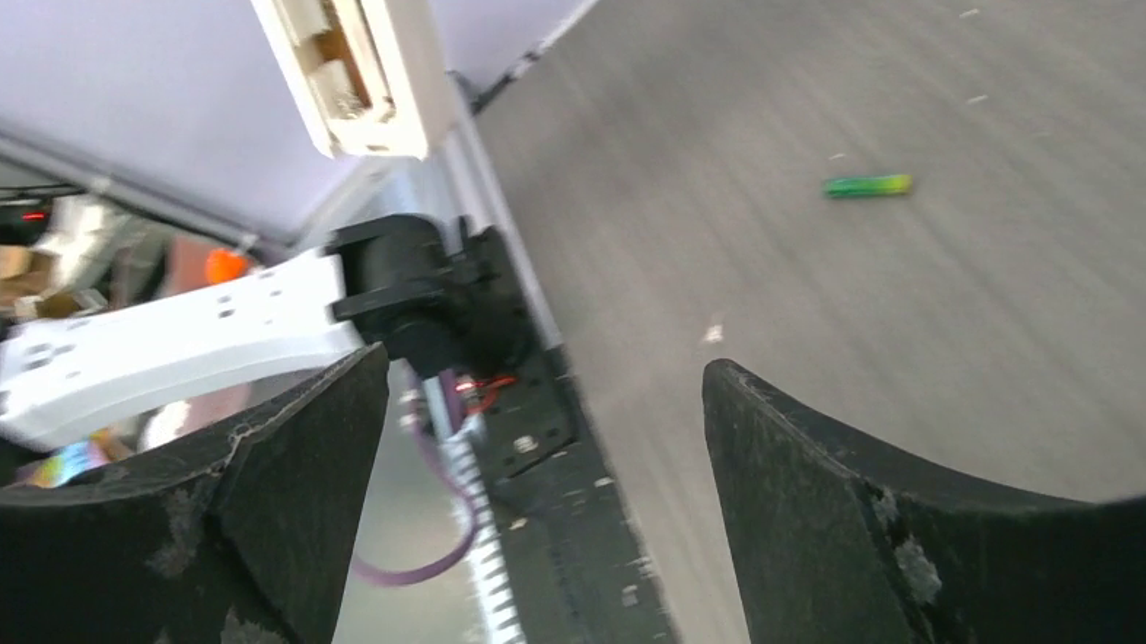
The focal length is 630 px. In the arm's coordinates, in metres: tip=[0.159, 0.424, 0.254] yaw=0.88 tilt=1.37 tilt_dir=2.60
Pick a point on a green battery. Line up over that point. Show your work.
Green battery: at (858, 185)
Where the gripper would land: (825, 486)
Gap right in the image ≈ 0.049 m
Gap up in the image ≈ 0.157 m
Image right, in the arm's axes = (cos(yaw), sin(yaw)) = (cos(0.88), sin(0.88)) = (0.637, 0.771)
Image up, in the arm's axes = (-sin(yaw), cos(yaw)) = (-0.771, 0.637)
Move = gap right × image right + gap up × image up = 0.049 × (0.637, 0.771) + 0.157 × (-0.771, 0.637) = (-0.090, 0.138) m
Target = tip + move = (0.159, 0.424) + (-0.090, 0.138) = (0.069, 0.562) m
Distance to move = √((-0.090)² + 0.138²) = 0.165 m
Lined up before the move (within 0.02 m)? 0.165 ≥ 0.02, so no
